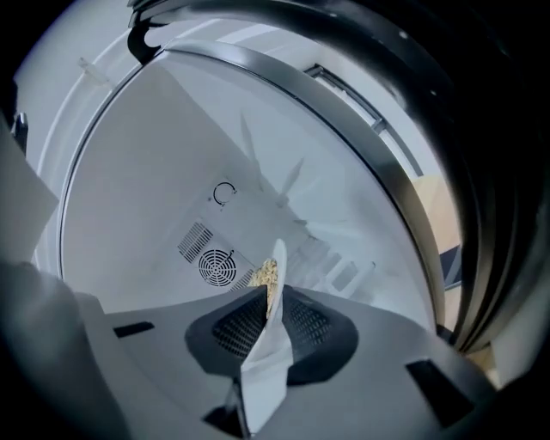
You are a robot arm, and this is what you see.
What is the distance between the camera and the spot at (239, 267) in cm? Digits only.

25.1

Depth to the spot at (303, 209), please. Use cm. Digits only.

12.1

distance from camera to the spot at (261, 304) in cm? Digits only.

9.2

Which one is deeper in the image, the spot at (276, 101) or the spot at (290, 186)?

spot at (290, 186)

